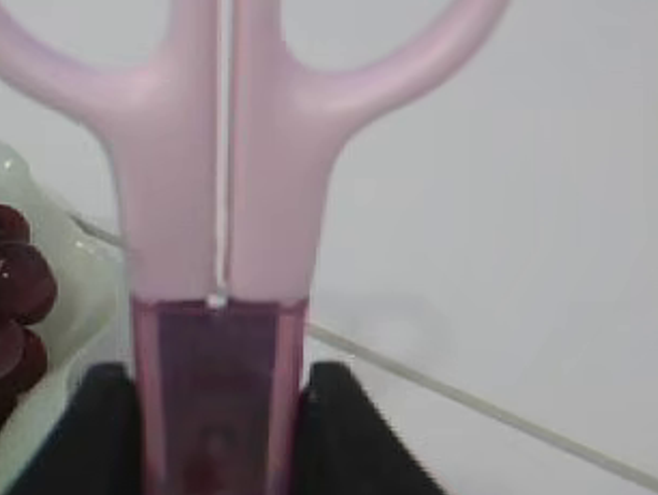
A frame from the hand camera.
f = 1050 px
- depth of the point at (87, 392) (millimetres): 107
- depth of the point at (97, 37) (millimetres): 451
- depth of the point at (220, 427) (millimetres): 116
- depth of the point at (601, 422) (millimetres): 316
